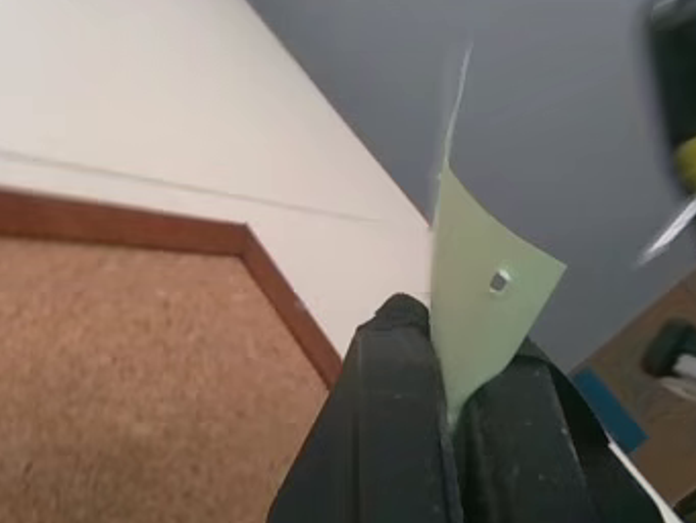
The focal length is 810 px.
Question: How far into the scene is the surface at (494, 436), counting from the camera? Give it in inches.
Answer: 2.6 inches

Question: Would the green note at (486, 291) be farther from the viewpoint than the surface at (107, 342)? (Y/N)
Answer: N

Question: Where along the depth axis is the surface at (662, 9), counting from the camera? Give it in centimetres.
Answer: 7.1 centimetres

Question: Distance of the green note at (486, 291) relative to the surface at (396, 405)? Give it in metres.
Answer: 0.018 metres

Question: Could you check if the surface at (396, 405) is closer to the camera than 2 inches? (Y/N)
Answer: N

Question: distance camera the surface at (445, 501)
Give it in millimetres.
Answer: 60 millimetres

